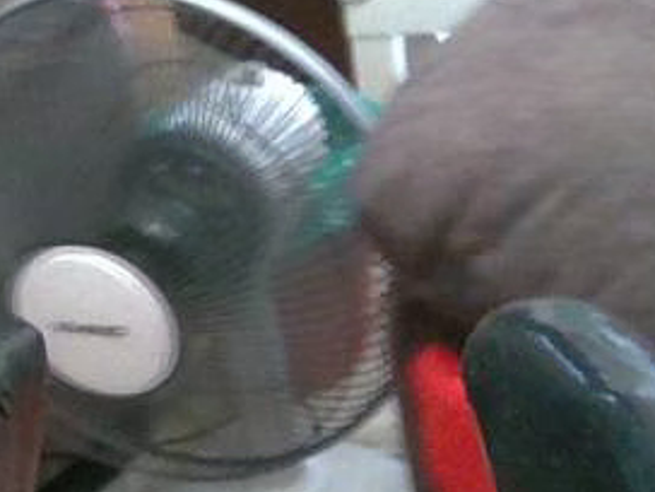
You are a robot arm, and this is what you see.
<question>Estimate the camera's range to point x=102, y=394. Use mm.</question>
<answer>Roughly 569 mm.</answer>
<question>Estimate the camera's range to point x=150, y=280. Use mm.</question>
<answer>Roughly 527 mm.</answer>
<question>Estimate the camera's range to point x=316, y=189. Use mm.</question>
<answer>Roughly 553 mm.</answer>
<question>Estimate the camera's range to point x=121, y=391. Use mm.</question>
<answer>Roughly 562 mm.</answer>
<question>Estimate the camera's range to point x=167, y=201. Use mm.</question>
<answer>Roughly 576 mm.</answer>
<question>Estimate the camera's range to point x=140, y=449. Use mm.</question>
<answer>Roughly 611 mm.</answer>
